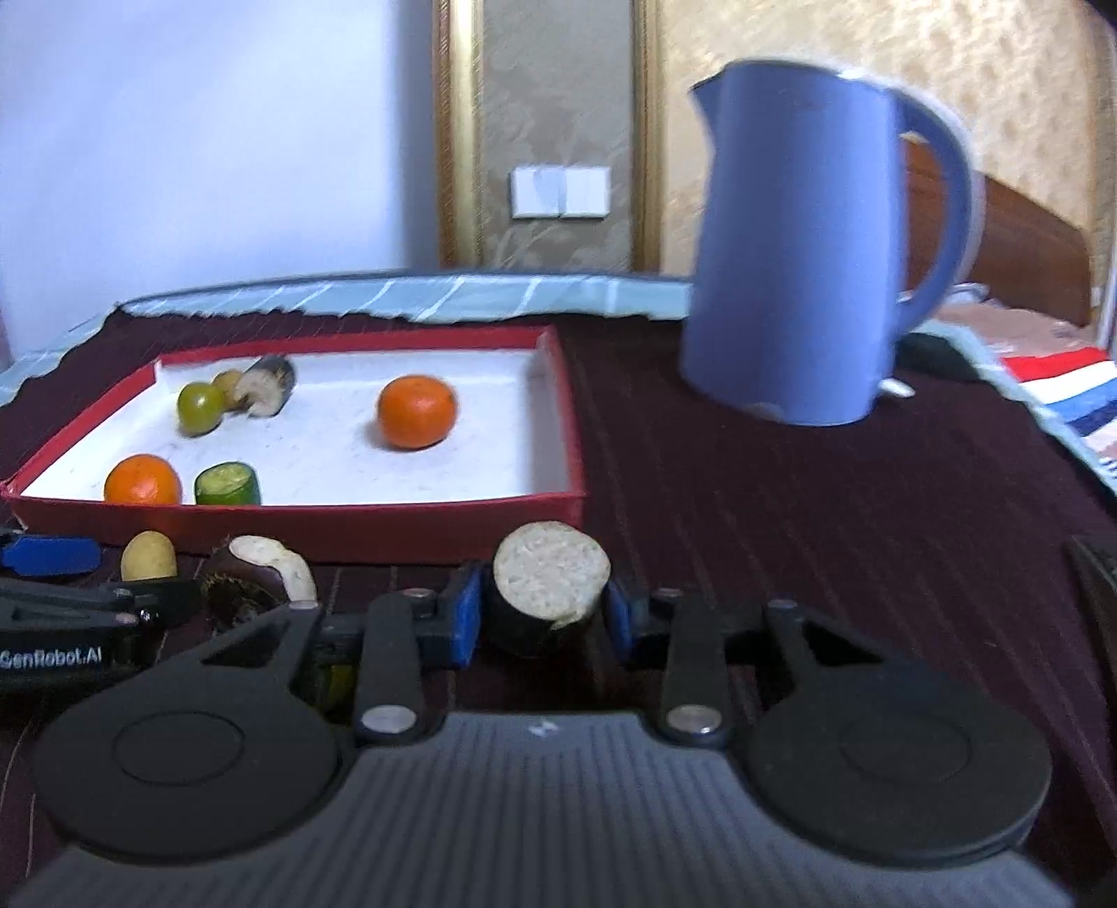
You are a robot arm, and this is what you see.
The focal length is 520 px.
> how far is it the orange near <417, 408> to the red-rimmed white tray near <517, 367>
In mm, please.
106 mm.
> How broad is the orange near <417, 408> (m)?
0.041 m.
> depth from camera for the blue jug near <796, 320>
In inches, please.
10.8 in.
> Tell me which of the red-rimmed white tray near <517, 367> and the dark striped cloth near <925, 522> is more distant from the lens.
The red-rimmed white tray.
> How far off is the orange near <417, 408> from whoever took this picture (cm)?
25.3 cm.
